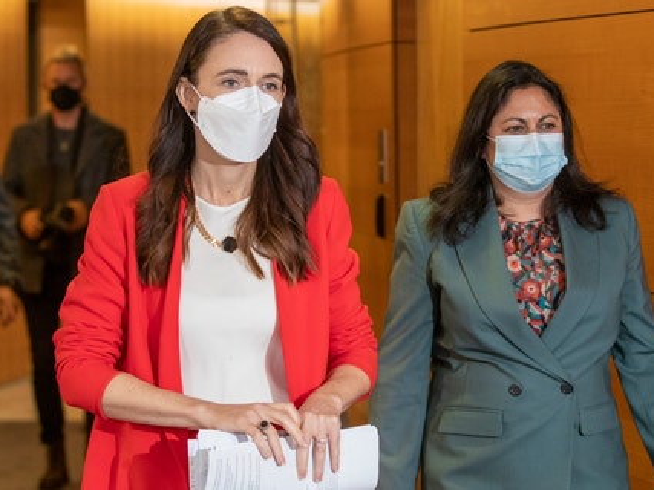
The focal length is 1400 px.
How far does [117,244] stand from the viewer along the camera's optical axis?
2.58 metres

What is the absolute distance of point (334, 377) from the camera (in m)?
2.55

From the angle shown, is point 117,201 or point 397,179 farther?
point 397,179

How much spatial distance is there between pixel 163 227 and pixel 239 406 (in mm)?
398

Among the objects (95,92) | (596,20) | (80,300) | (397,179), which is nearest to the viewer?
(80,300)

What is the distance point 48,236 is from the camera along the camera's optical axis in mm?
5391

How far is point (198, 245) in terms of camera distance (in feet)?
8.56

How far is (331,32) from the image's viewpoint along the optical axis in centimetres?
701

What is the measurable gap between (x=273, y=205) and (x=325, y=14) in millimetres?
4503

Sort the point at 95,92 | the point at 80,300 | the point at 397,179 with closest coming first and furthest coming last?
the point at 80,300
the point at 95,92
the point at 397,179

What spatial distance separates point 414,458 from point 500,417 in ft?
0.81

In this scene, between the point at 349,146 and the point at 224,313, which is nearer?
the point at 224,313

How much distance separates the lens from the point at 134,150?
218 inches

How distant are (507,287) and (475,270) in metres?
0.10

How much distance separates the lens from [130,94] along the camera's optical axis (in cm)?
550

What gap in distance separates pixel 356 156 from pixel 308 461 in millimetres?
4515

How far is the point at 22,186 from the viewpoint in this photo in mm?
5372

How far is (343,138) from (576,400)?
12.4ft

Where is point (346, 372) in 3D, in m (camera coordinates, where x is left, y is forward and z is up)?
(-0.04, 2.56, -0.23)

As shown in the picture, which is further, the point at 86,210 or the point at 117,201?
the point at 86,210

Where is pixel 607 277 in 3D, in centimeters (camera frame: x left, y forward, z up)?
(-66, 329, -8)

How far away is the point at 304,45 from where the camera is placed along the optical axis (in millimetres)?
6665

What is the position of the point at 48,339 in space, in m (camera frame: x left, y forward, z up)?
(1.09, 5.48, -0.37)
